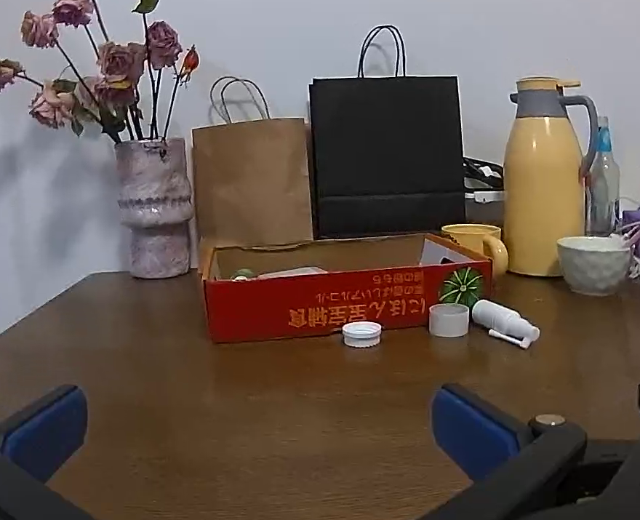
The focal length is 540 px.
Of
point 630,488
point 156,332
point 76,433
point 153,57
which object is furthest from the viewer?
point 153,57

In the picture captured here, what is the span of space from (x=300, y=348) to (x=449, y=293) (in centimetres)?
18.0

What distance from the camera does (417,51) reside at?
96.4 cm

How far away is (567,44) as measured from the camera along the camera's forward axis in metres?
0.975

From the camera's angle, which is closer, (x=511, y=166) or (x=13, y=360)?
(x=13, y=360)

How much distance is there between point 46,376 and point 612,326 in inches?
24.18

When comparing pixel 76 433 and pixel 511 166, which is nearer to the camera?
pixel 76 433

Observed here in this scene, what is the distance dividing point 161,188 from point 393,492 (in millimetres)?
689

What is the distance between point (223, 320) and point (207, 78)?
563mm

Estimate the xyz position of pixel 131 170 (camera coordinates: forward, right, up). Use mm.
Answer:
(856, -311, 149)

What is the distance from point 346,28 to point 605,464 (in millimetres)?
981

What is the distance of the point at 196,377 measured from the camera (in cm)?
48.3

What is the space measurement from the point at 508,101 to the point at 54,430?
104.1cm

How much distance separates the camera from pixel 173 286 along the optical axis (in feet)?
2.779

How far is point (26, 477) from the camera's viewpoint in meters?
0.070

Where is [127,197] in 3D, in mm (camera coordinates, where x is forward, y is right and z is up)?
(868, -321, 105)

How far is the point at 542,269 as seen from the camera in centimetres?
79.9

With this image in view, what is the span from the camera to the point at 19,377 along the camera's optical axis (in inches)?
18.71

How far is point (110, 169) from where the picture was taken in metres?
0.973

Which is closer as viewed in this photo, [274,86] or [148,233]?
[148,233]

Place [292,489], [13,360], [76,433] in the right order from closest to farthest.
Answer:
[76,433], [292,489], [13,360]

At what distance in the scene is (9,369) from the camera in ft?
1.612

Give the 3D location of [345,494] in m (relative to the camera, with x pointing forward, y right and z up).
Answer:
(0.305, 0.017, -0.140)
